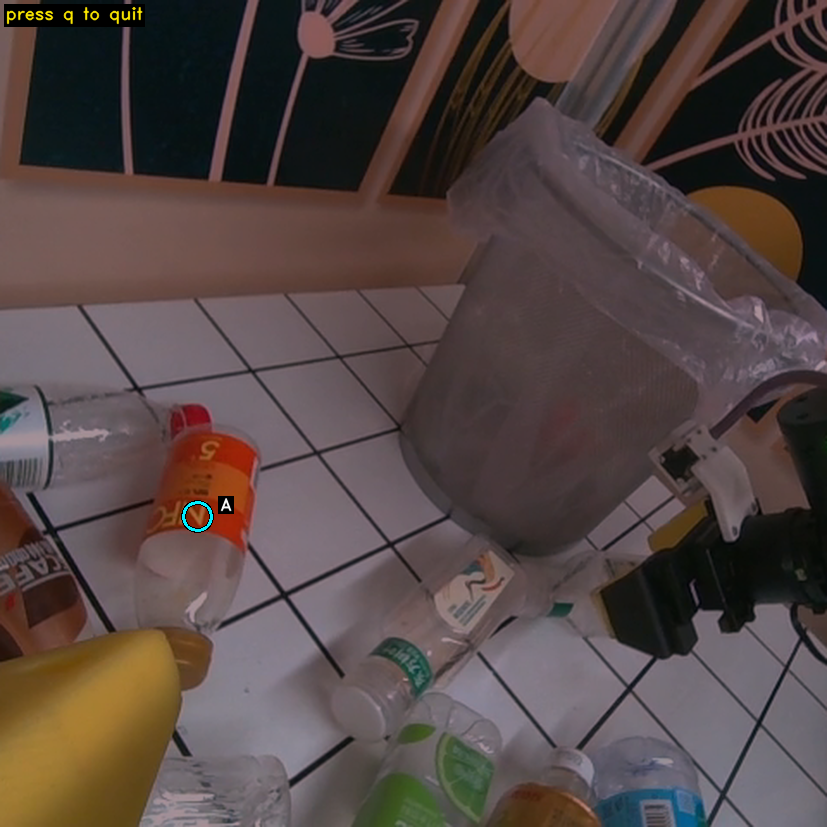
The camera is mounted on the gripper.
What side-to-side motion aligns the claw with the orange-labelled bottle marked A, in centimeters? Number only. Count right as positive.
-17.8
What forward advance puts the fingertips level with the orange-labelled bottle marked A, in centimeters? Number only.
25.4
